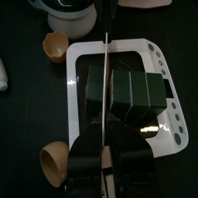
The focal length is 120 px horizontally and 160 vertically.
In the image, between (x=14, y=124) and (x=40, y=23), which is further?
(x=40, y=23)

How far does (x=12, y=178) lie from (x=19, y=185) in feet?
0.040

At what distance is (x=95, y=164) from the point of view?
0.231ft

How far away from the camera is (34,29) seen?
22.8 cm

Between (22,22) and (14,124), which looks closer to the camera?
(14,124)

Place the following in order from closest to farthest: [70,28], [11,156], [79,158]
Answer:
1. [79,158]
2. [11,156]
3. [70,28]

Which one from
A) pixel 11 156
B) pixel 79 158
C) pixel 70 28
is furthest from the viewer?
pixel 70 28

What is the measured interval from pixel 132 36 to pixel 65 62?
14.2cm

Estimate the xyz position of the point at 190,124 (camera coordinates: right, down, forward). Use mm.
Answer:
(154, 31, 203)

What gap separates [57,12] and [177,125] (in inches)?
8.93

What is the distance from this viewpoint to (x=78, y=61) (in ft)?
0.660

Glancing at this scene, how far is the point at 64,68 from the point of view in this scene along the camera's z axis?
0.209 meters

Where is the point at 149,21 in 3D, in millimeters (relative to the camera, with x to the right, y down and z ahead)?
(110, -130, 264)

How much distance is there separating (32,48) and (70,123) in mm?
132

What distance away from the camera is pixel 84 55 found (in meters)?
0.204

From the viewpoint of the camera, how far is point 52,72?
0.675ft

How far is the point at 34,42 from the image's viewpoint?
0.220 m

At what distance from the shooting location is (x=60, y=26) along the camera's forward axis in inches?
8.06

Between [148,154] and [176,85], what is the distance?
194 millimetres

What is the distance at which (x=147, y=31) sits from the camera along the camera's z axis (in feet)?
0.839

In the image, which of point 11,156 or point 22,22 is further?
point 22,22

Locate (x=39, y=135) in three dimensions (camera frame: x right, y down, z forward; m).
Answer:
(-0.090, 0.040, 0.178)

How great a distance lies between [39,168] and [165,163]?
18.2 cm
